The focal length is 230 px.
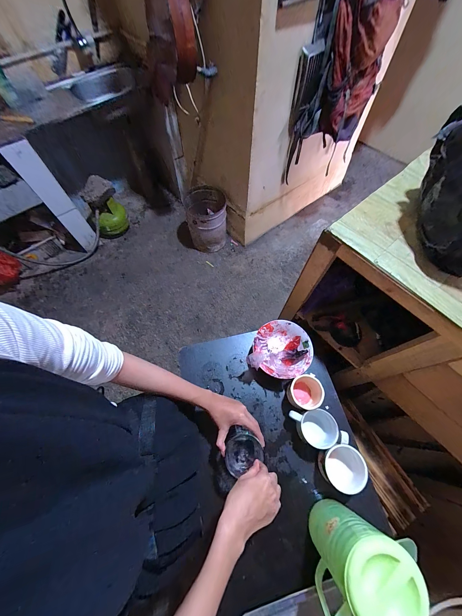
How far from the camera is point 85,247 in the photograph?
171.0cm

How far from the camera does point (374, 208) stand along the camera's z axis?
1.655 ft

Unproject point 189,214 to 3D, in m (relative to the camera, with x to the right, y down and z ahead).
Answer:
(-0.269, -0.608, 1.488)

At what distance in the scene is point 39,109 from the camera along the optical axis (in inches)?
56.50

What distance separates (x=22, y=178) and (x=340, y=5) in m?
1.807

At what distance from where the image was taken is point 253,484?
36.6 cm

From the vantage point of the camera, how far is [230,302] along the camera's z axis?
1521 mm

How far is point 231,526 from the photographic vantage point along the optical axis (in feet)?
1.084

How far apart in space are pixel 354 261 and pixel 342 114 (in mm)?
1258

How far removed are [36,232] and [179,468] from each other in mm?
1867

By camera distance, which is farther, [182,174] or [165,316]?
[182,174]

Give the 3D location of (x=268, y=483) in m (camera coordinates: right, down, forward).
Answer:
(0.060, 0.281, 0.366)

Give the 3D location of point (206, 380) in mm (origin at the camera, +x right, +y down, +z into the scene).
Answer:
(-67, 199, 623)

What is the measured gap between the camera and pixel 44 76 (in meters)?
1.414

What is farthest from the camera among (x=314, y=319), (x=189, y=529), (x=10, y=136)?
(x=10, y=136)

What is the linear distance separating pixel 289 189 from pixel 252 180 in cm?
46.4

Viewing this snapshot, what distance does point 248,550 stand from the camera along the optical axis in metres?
0.488

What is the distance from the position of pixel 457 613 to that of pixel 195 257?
1.763 metres

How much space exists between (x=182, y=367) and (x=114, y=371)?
10.57 inches

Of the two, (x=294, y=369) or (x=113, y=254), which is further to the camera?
(x=113, y=254)

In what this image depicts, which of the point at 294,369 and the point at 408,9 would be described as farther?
the point at 408,9

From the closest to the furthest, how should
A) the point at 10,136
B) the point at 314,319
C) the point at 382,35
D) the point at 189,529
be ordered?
the point at 189,529, the point at 314,319, the point at 382,35, the point at 10,136

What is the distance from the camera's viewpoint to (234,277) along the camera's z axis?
1.610 metres
